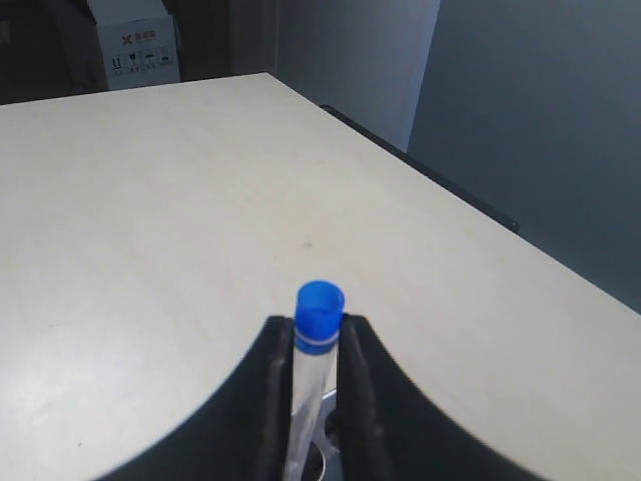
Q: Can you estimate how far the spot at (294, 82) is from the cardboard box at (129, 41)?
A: Close to 45.9 cm.
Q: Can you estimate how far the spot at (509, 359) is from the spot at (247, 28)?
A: Close to 147.4 cm.
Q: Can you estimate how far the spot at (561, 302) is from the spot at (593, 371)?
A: Close to 7.2 cm.
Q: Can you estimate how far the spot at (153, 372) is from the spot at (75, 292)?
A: Close to 10.2 cm.
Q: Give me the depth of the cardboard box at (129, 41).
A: About 135.0 cm from the camera.
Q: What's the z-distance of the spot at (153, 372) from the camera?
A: Depth: 32.5 cm.
